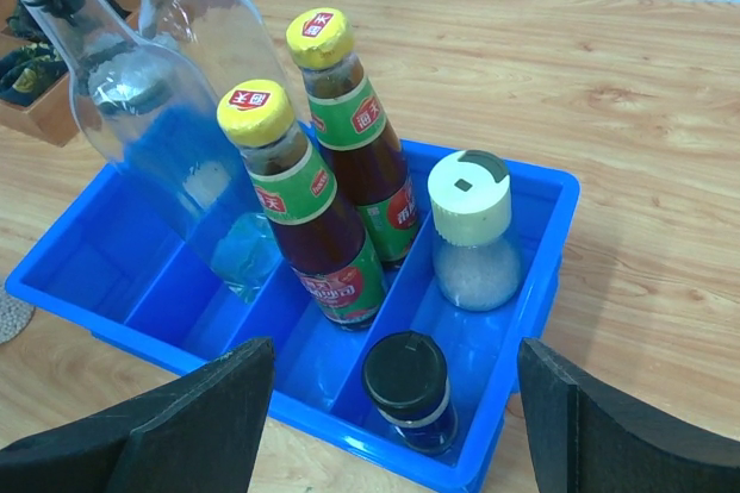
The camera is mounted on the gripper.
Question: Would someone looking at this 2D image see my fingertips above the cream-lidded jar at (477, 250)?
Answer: nope

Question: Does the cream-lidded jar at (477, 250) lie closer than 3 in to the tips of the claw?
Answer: nope

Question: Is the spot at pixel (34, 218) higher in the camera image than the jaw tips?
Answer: yep

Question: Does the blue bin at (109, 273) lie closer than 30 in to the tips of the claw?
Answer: yep

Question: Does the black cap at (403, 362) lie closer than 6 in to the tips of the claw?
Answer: yep

